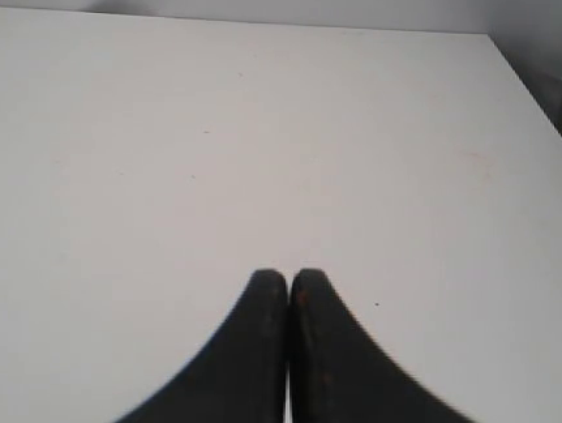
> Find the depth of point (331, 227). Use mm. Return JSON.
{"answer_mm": 427}
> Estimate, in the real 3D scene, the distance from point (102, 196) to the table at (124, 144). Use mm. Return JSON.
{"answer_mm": 67}
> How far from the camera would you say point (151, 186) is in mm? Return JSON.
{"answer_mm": 449}
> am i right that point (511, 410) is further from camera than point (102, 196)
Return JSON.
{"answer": false}
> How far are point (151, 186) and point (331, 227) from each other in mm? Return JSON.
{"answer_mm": 129}
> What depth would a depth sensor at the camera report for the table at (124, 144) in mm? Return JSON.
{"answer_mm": 488}
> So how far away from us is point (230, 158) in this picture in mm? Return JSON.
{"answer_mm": 483}
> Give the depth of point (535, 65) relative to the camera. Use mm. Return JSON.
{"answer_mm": 732}
